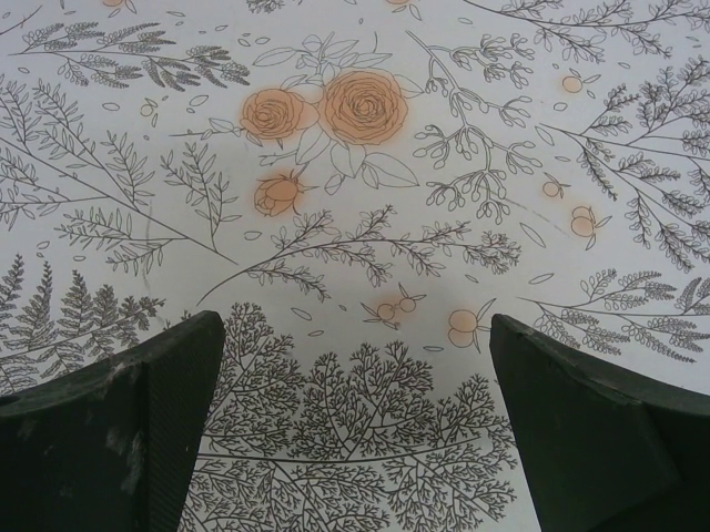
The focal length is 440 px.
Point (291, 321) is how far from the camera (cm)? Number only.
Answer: 17.2
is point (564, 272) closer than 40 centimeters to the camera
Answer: yes
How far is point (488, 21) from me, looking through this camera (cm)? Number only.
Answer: 20.8
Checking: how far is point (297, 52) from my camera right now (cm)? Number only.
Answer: 20.4
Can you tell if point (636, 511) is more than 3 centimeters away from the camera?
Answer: yes
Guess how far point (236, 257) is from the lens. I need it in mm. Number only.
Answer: 178
